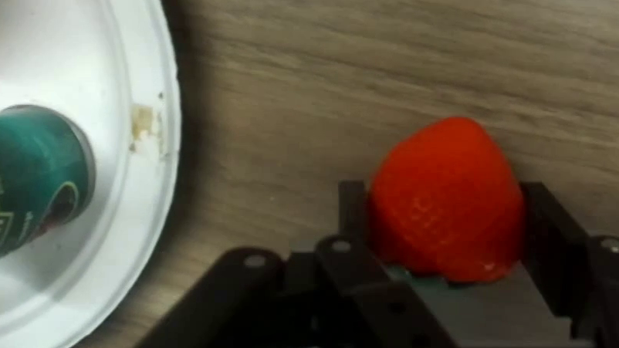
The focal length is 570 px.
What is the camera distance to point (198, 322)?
10.1 centimetres

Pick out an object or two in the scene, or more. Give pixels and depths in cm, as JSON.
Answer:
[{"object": "red strawberry", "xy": [450, 190], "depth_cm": 14.5}]

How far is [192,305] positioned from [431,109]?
10.6cm

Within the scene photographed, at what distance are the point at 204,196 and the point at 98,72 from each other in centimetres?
5.5

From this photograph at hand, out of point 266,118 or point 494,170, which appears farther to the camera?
point 266,118

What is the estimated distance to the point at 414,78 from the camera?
17.9cm

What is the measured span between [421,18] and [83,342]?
0.573 feet

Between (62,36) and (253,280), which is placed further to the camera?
(62,36)

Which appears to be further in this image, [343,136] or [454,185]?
[343,136]

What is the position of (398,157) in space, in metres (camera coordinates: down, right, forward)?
(-0.005, 0.025, 0.158)

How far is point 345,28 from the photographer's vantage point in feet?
0.586

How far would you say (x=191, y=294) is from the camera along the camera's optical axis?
4.33 inches

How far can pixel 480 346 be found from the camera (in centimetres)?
9.8

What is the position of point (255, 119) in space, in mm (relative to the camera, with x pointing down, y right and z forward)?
(-19, -18, 192)

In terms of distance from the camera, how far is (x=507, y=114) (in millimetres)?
176

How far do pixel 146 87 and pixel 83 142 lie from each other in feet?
0.139

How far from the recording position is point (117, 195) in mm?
193

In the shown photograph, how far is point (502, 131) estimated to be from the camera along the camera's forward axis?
178 mm
